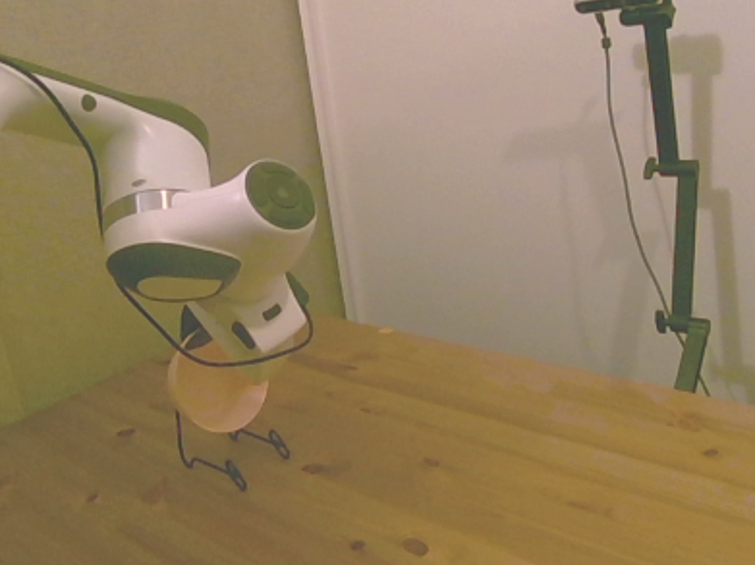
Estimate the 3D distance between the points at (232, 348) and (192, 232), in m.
0.218
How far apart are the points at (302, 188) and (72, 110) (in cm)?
19.6
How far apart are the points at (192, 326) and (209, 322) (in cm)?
5.9
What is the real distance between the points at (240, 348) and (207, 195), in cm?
22.1
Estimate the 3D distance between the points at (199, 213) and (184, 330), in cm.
29.7
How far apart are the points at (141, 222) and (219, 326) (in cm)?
21.6
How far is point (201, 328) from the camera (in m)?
0.843
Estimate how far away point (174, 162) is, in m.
0.649
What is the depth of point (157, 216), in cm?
61.6
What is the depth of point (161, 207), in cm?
62.1
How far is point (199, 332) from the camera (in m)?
0.850
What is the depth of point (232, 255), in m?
0.644
